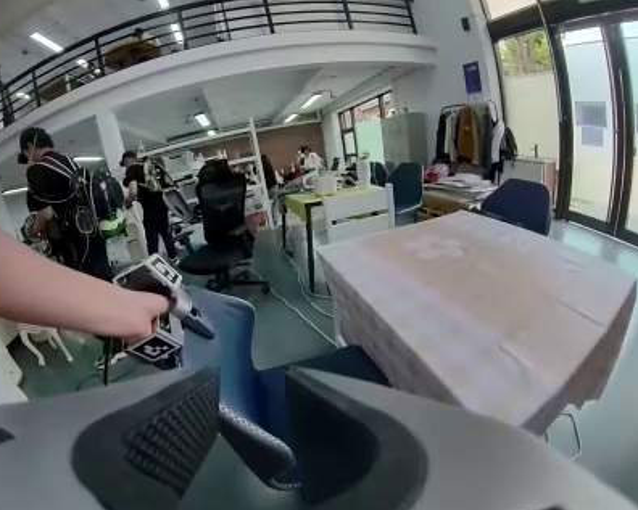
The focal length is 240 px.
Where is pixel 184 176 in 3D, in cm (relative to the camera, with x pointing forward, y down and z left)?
(315.8, -120.6, 196.4)

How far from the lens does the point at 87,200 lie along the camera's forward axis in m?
0.94

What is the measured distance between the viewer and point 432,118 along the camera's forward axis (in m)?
4.14

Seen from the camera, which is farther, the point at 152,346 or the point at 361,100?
the point at 361,100

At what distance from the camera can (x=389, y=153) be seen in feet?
16.57

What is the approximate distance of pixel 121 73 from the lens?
6.875 feet

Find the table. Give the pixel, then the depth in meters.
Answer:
(469,303), 0.486 meters

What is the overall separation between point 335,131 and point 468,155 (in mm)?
3201

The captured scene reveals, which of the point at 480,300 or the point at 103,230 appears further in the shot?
the point at 103,230

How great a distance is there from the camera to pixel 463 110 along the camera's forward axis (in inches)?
125.10

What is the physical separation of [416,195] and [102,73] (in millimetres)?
4619

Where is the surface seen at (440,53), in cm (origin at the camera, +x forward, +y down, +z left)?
(338.1, -329.1, -223.5)

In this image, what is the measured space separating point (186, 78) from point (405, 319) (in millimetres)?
3747

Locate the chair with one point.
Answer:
(229,345)

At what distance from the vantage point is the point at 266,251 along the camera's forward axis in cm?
296.6

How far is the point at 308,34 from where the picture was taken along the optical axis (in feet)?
9.23

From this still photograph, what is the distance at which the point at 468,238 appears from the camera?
2.524ft

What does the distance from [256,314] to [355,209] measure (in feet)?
3.61

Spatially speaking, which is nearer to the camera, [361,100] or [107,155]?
[107,155]
